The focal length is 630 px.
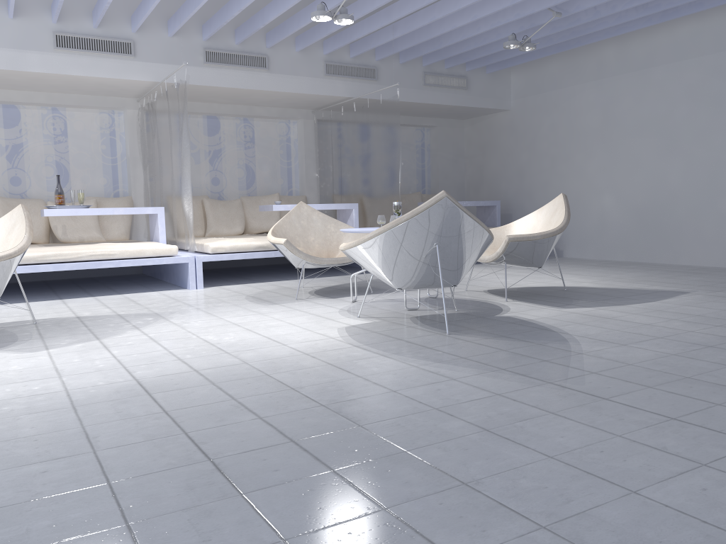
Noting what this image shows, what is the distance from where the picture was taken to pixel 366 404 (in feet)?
7.10

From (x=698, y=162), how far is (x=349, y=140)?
3.79 meters

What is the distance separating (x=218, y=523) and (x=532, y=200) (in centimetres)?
775

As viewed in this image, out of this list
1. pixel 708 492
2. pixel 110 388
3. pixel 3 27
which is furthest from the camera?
pixel 3 27

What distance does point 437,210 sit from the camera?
329 cm

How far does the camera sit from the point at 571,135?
309 inches

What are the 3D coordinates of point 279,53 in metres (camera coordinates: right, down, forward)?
(-0.92, -2.41, 6.93)

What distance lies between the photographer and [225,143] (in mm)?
7912

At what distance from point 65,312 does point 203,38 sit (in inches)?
133

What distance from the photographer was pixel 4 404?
227 centimetres

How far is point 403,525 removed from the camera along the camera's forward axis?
4.35 feet

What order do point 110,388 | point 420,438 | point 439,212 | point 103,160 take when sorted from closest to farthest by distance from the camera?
1. point 420,438
2. point 110,388
3. point 439,212
4. point 103,160

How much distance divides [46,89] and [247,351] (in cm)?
500

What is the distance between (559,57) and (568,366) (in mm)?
6384

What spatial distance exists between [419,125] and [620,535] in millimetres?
8412

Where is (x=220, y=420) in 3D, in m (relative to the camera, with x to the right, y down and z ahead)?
(-0.46, 0.48, 2.03)

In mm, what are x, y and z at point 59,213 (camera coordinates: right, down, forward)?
(-2766, -532, 5724)

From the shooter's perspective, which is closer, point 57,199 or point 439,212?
point 439,212

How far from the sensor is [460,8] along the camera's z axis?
565 centimetres

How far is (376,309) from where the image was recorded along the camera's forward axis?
4.20 metres

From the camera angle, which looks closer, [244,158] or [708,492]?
[708,492]

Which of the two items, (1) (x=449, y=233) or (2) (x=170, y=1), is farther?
(2) (x=170, y=1)

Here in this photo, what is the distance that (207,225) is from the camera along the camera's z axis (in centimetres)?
744
